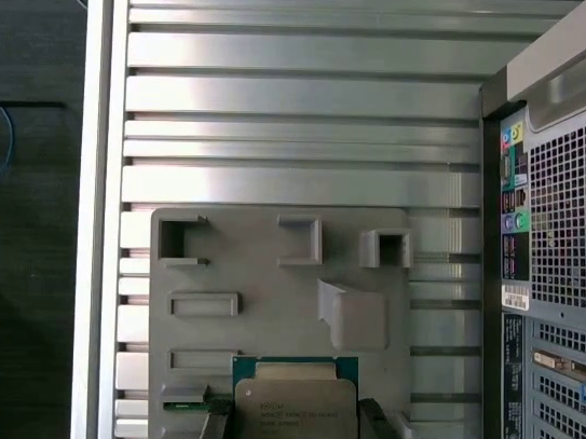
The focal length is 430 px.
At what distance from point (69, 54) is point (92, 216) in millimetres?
1086

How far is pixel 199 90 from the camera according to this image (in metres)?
0.374

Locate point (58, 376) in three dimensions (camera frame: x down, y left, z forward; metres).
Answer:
(0.435, 0.647, 1.136)

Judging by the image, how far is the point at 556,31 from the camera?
272mm

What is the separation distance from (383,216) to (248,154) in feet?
0.417

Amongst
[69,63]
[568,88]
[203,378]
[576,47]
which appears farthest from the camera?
[69,63]

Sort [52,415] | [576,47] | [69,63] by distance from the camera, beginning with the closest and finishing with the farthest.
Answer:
1. [576,47]
2. [52,415]
3. [69,63]

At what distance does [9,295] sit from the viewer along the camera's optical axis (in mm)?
1155

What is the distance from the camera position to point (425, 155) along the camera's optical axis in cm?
37.6

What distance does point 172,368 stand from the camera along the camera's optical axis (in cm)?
33.6

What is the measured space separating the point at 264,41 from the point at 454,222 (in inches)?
9.03

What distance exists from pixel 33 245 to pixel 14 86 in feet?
1.516

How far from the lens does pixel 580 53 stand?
25.2 centimetres

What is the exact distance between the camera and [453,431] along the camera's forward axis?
0.358 metres

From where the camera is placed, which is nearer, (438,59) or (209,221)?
(209,221)

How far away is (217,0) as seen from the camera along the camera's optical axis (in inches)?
14.96

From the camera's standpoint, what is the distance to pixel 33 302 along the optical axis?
3.789 feet

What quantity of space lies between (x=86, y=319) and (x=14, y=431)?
1.094 meters

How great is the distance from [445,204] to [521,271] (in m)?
0.083

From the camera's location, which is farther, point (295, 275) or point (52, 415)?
point (52, 415)

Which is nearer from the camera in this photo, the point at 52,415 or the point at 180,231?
the point at 180,231

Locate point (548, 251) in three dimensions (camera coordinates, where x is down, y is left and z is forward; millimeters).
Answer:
(22, -176, 295)

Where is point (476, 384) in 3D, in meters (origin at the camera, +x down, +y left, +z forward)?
(0.142, -0.157, 0.363)
